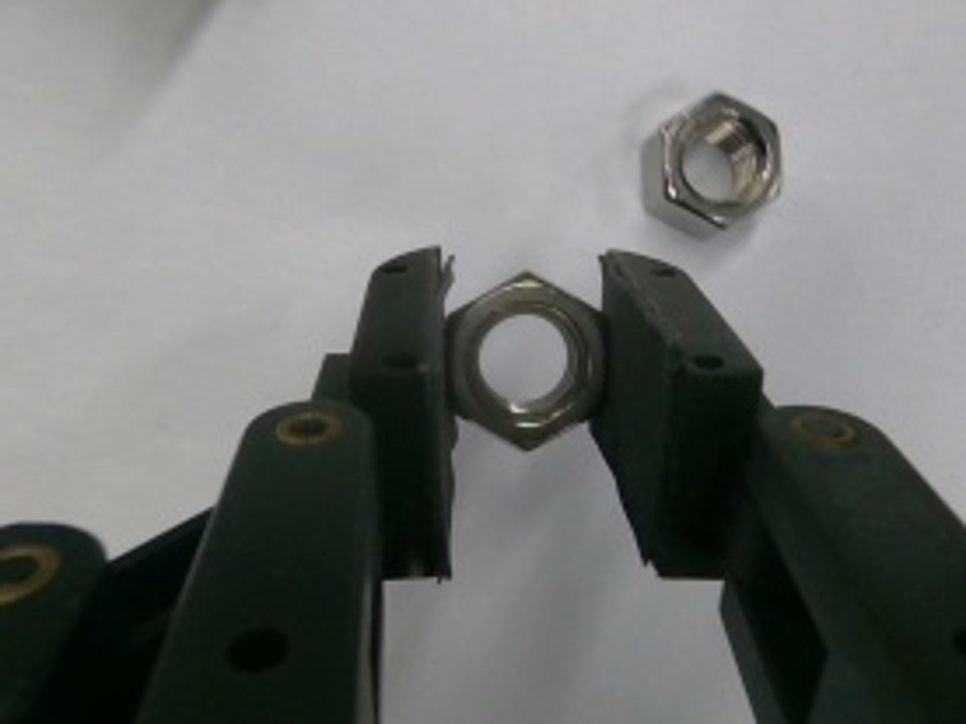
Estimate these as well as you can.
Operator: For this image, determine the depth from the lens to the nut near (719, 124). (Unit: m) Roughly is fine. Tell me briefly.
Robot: The depth of the nut near (719, 124) is 0.13 m.
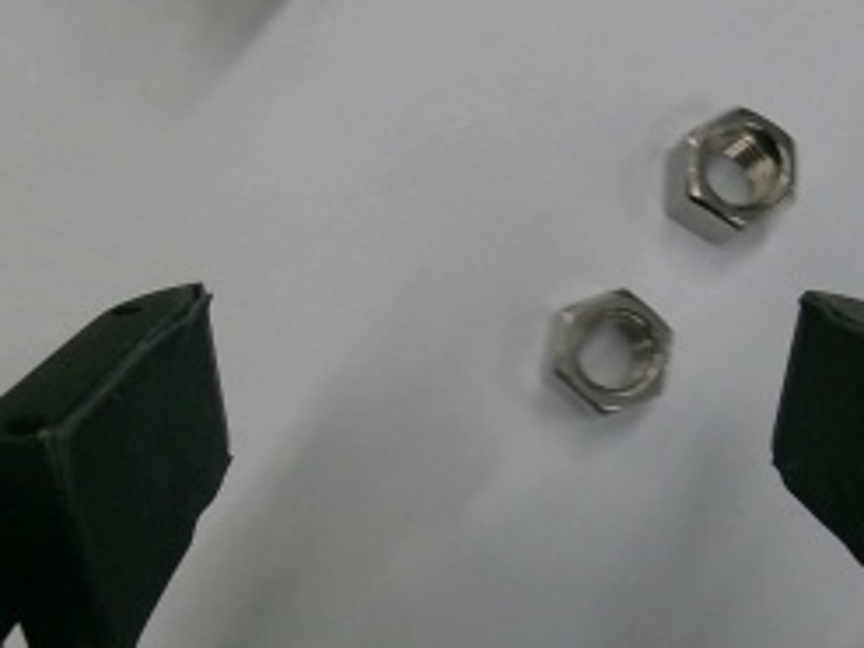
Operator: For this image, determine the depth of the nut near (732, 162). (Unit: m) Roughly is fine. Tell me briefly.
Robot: The depth of the nut near (732, 162) is 0.15 m.
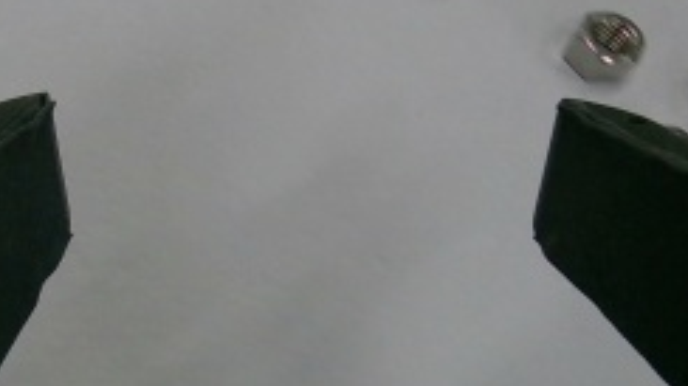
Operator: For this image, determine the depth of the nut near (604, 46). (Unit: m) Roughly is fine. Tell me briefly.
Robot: The depth of the nut near (604, 46) is 0.20 m.
